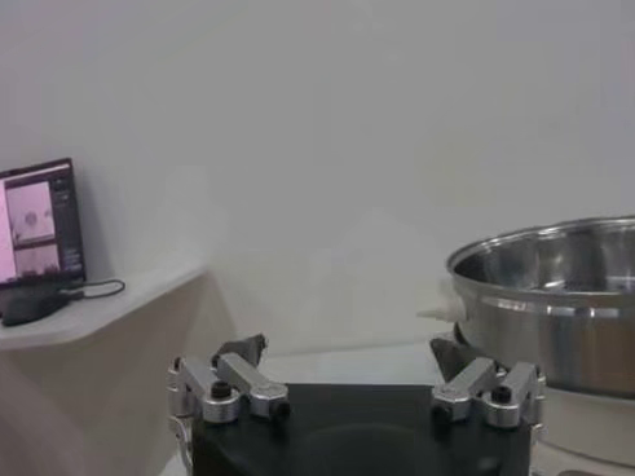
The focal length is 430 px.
In this image, the depth of the spot at pixel (594, 389) is roughly 0.281 metres.
Measured from the camera, the laptop at (8, 230) is 0.920 metres away.
Measured in 3D, the distance from the laptop at (8, 230) to the spot at pixel (631, 379) is 1.086 metres.
In camera coordinates, the spot at pixel (577, 161) has a depth of 0.670 metres.
Between the spot at pixel (493, 248) and the spot at pixel (587, 128), the greater distance from the camera belongs to the spot at pixel (587, 128).
A string stretched from the spot at pixel (594, 389) to the spot at pixel (493, 248) would measure 0.234 metres.
The spot at pixel (136, 409) and the spot at pixel (587, 128) are 1.054 metres apart.
Looking at the spot at pixel (22, 140) and the spot at pixel (631, 379), the one further back is the spot at pixel (22, 140).
